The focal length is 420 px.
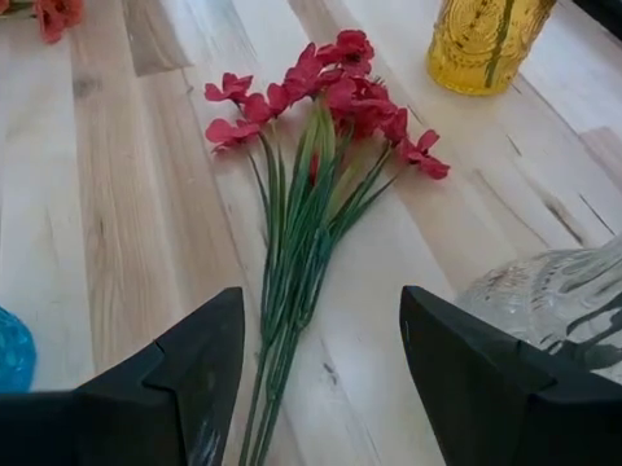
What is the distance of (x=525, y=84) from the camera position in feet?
1.00

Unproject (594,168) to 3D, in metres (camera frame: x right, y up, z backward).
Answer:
(0.171, 0.039, -0.265)

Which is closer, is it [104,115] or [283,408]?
[283,408]

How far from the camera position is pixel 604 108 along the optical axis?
0.969 ft

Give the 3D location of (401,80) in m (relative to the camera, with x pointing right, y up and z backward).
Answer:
(0.063, 0.107, -0.301)

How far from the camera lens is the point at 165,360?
0.07 metres

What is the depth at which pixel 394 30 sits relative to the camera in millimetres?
333

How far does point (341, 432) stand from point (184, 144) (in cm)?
18.7

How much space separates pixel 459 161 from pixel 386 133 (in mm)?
50

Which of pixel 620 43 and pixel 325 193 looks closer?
pixel 325 193

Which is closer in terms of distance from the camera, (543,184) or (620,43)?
(543,184)

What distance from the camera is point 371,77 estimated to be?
11.91 inches

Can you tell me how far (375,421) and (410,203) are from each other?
119 mm

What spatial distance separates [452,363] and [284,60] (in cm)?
27.8

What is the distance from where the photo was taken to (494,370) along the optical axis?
0.223ft

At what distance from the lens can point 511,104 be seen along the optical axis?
293mm

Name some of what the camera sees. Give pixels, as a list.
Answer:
- clear vase (590, 311)

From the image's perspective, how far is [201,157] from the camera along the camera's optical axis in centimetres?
25.6
